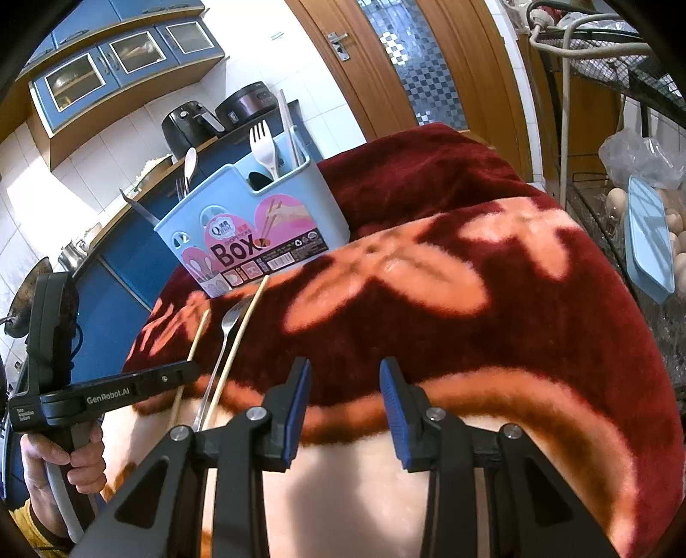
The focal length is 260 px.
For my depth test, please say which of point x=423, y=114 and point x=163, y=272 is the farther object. point x=423, y=114
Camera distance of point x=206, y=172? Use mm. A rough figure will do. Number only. 775
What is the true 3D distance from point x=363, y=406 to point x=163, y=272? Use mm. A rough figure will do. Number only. 793
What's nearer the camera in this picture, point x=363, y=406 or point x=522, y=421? point x=522, y=421
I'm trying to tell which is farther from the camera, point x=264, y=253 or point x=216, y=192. point x=264, y=253
